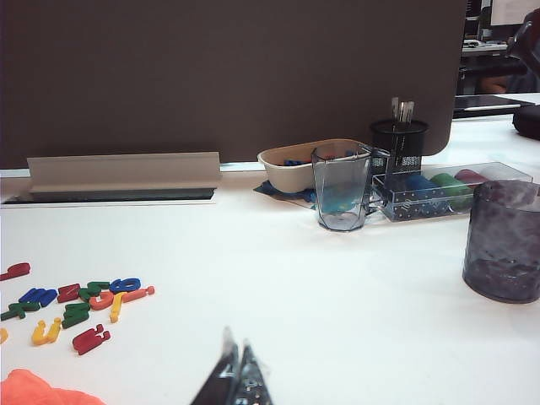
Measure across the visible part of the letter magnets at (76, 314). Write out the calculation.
Physical span: about 2.2 cm
Edges: (63, 316), (87, 313)
Apparent span = sqrt((87 - 63)^2 + (316 - 313)^2) = 24 px
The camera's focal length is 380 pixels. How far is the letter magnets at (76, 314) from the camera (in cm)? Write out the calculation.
Distance = focal length * physical span / apparent span = 380 * 2.2 / 24 = 34.8 cm
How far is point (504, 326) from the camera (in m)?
0.339
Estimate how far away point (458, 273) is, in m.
0.413
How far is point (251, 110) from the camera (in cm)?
69.1
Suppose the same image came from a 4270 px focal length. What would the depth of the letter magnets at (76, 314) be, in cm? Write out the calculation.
Distance = focal length * physical span / apparent span = 4270 * 2.2 / 24 = 391.4 cm
